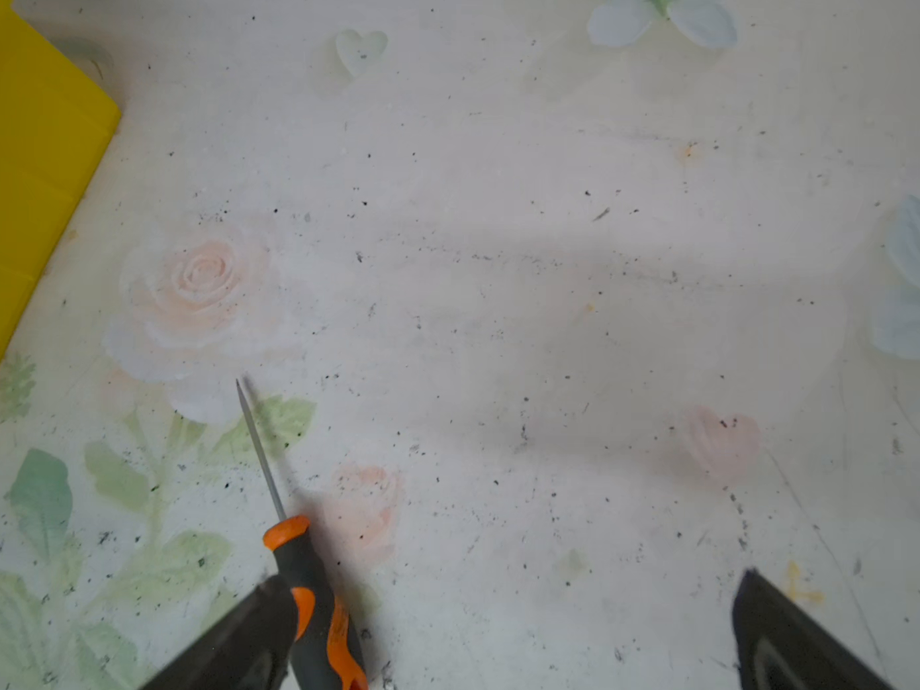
<question>Looking down the gripper's axis, how far ahead of the tips is the yellow bin located at (2, 121)? (Unit: metres) Digits only.</question>
<answer>0.177</answer>
<question>Looking down the gripper's axis, how far ahead of the tips is the screwdriver located at (328, 667)? (Unit: metres) Digits only.</question>
<answer>0.043</answer>
<question>If the gripper were to line up with the screwdriver located at (328, 667), would it shift left or right?</question>
<answer>left</answer>
<question>left/right + up/down from the gripper axis to the yellow bin located at (2, 121)
(Unit: metres) Digits only. Positive means right and up.</question>
<answer>(-0.243, +0.080)</answer>
<question>in gripper frame, up/down to the screwdriver located at (328, 667)? (Unit: metres) Digits only. Positive means up.</question>
<answer>-0.101</answer>
